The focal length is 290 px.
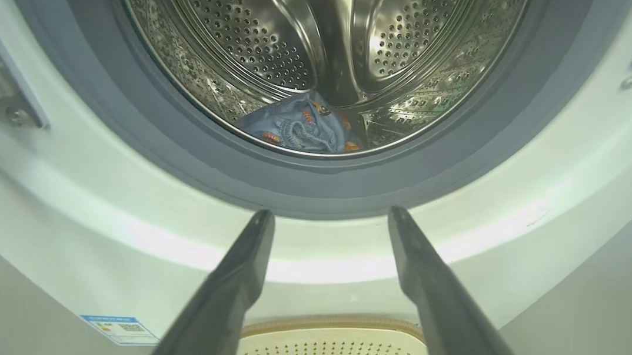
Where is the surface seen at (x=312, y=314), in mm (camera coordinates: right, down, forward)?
(-4, 167, 358)

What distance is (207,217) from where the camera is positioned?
249 millimetres

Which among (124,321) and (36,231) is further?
(124,321)

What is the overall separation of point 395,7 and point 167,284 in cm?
45.2

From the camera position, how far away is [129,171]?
0.209 m

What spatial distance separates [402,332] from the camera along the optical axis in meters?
0.347

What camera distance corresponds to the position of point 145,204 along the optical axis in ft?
0.761

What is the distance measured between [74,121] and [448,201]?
276 mm

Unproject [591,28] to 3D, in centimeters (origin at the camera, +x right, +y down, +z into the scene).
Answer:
(15.5, -8.4, 14.5)

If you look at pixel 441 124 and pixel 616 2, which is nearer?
pixel 616 2

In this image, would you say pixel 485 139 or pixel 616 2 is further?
pixel 485 139

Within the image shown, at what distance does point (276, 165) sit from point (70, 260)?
198mm

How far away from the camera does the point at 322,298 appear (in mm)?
336

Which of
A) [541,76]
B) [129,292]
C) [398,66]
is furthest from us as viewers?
[398,66]

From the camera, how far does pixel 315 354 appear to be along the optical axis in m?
0.390

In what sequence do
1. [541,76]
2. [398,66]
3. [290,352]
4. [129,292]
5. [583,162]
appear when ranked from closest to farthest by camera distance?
[541,76], [583,162], [129,292], [290,352], [398,66]

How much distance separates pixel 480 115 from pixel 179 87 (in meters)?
0.230

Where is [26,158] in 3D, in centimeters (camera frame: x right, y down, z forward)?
(-18.7, -1.2, 19.2)

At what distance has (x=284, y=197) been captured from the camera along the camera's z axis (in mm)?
241

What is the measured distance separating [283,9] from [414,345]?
1.558ft

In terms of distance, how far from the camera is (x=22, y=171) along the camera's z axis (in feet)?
0.636

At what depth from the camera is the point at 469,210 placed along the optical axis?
0.844ft

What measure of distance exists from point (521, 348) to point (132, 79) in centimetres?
56.8
